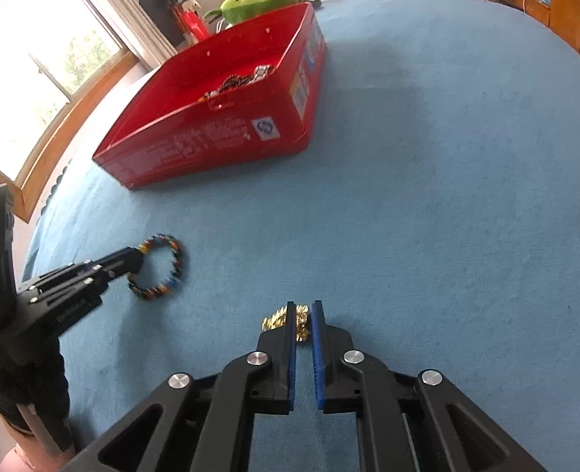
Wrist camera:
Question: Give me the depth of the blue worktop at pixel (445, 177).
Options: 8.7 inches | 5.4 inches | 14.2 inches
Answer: 5.4 inches

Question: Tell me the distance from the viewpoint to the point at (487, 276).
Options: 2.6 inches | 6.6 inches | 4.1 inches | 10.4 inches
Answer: 4.1 inches

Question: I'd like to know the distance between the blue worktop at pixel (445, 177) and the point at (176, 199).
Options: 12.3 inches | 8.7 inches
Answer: 8.7 inches

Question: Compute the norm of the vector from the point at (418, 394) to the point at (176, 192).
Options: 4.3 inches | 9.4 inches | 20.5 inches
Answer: 9.4 inches

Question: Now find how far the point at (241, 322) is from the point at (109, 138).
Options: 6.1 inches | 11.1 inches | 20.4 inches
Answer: 11.1 inches

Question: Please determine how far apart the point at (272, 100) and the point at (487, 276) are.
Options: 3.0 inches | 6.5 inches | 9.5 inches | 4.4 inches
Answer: 6.5 inches

